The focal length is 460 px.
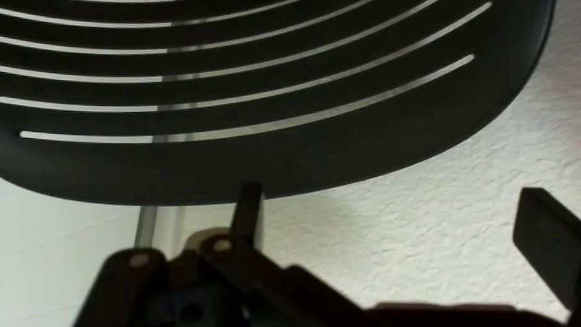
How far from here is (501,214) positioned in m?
0.36

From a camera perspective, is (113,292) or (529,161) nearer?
(113,292)

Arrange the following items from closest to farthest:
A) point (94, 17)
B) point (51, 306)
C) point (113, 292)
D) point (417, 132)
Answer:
point (113, 292) → point (417, 132) → point (94, 17) → point (51, 306)

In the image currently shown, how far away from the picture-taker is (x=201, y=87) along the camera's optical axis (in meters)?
0.40

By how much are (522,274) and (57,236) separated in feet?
2.09

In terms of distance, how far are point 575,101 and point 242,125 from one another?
0.26m

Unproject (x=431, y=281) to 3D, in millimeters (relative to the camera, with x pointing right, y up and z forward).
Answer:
(112, -94, 370)

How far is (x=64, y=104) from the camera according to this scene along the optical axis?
404mm

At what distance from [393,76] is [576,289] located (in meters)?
0.22

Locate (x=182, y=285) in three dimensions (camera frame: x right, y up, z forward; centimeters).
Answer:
(-2.6, -2.9, 11.2)

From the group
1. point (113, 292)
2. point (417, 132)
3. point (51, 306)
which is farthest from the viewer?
point (51, 306)

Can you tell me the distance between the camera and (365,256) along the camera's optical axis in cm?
41.1

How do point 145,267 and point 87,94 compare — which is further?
point 87,94

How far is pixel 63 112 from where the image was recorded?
40.0 cm

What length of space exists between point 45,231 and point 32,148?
39.6 centimetres

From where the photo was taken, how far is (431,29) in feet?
1.05

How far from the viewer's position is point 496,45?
0.947ft

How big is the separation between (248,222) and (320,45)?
0.857 feet

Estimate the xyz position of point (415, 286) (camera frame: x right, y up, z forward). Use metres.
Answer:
(0.101, -0.100, 0.377)

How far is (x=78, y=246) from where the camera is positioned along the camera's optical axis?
0.67 metres

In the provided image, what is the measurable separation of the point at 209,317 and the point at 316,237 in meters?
0.33

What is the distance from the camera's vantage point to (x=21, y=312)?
697 mm
